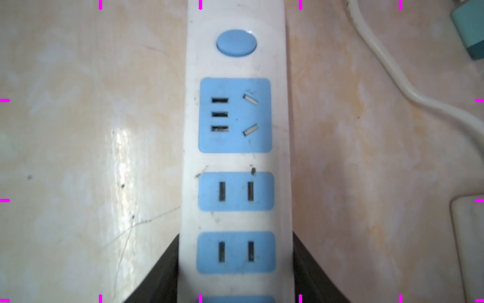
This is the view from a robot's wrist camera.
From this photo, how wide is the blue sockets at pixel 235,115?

~34 millimetres

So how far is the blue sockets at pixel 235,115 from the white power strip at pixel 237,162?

~21 millimetres

